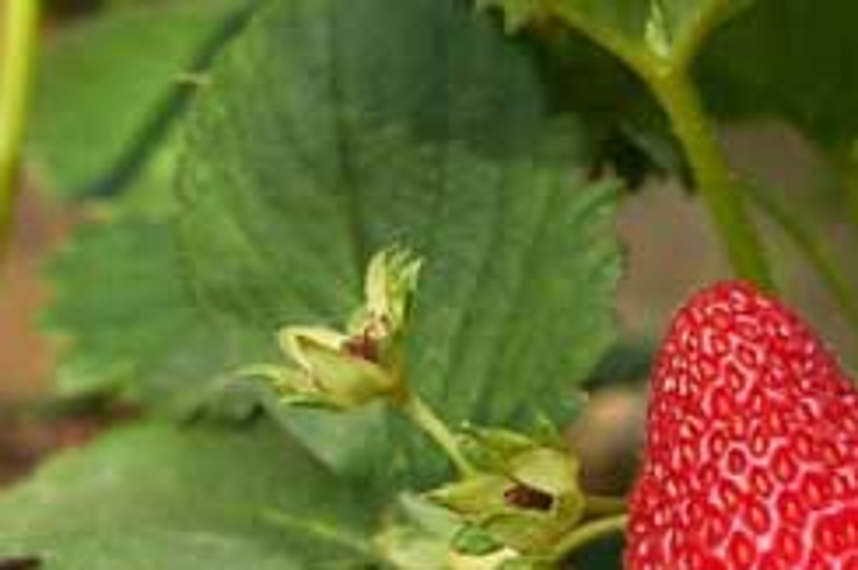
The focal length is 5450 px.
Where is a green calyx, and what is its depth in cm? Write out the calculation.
Position in the image: (351, 347)
Opposite edges: (292, 403), (418, 260)
Size in pixels = √((418 - 292)² + (403 - 260)²) = 191 px
Real size ≈ 2.0 cm
Depth = focal length · real size / size in pixels = 5450 · 2.0 / 191 = 57.1 cm
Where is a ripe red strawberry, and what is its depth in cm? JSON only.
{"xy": [786, 508], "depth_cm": 55.1}
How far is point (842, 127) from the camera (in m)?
0.65
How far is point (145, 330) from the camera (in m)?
0.72
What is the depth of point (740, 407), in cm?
55.4
